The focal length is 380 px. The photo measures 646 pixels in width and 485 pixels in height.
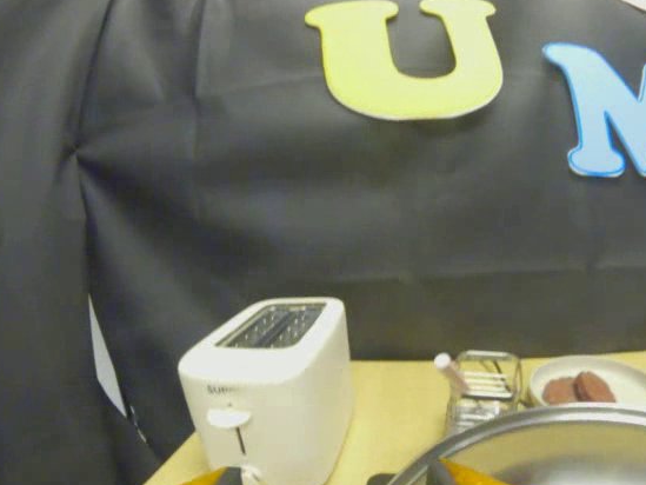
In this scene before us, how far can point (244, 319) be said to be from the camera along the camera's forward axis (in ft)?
1.432

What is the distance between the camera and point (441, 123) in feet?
1.959

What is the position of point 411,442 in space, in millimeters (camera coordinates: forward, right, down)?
(399, 113, 279)

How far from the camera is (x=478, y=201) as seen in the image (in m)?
0.594

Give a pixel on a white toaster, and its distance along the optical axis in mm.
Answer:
(271, 391), 287 mm

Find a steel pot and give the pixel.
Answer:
[631, 466]

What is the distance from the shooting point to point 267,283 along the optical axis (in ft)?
2.190

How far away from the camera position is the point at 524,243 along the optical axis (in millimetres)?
579

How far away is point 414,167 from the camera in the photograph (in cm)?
61.0

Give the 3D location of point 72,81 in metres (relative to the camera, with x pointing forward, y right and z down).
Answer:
(0.648, -0.559, -0.454)

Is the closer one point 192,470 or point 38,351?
point 192,470

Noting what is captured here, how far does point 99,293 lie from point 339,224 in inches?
21.18

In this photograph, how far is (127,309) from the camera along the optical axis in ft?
2.329

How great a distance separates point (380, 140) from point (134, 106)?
0.506m

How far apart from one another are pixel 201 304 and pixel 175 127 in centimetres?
39.9

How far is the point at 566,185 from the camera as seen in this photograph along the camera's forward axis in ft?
1.824

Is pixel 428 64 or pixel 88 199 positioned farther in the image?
pixel 88 199

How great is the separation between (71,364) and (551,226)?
0.924m

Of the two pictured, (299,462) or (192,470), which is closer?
(299,462)
